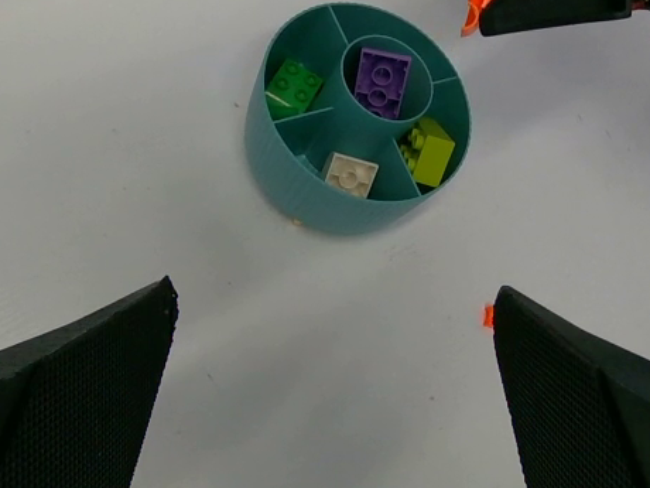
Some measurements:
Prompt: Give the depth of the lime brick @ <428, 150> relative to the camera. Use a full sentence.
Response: The lime brick @ <428, 150> has a depth from the camera of 34.2 cm.

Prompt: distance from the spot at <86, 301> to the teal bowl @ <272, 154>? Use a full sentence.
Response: The vector from the spot at <86, 301> to the teal bowl @ <272, 154> has a length of 15.0 cm.

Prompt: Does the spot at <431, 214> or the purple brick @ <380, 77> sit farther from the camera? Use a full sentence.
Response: Comparing the purple brick @ <380, 77> and the spot at <431, 214>, the more distant object is the spot at <431, 214>.

